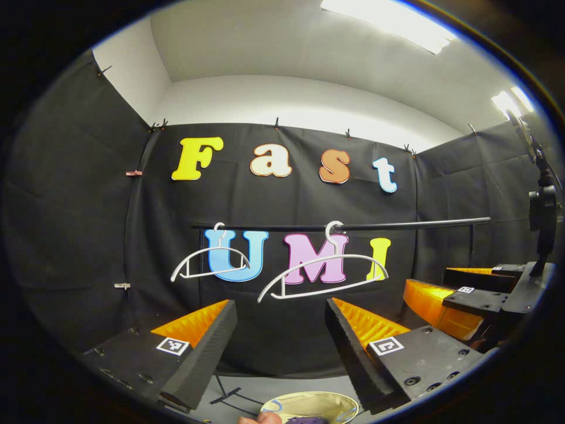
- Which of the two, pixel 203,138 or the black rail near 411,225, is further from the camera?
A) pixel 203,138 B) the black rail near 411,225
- A
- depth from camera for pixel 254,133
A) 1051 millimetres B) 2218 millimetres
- A
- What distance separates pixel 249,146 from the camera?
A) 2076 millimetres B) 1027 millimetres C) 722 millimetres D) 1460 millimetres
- B
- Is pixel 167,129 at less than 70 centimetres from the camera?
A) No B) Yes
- A
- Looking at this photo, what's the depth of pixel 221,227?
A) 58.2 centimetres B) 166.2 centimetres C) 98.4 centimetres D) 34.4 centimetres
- A
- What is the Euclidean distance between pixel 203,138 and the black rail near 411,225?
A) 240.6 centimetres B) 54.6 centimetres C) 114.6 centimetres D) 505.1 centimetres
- C
